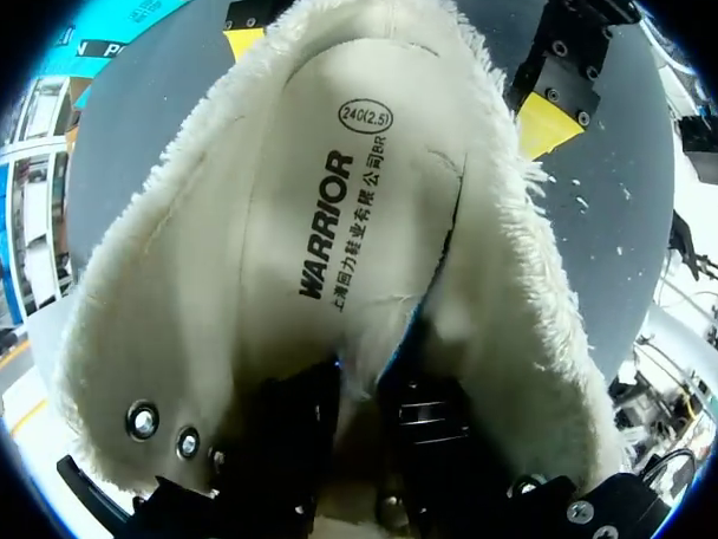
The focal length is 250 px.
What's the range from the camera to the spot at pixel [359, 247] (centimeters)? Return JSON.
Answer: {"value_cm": 8.1}
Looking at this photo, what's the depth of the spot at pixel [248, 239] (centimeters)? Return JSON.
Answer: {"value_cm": 8.3}
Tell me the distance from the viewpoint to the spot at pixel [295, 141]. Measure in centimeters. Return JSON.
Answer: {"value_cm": 7.4}
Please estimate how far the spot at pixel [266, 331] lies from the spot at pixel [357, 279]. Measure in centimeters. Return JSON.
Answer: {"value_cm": 4.1}
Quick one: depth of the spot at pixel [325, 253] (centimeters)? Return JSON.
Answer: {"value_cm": 8.3}
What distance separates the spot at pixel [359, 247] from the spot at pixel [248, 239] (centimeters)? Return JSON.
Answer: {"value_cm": 4.0}
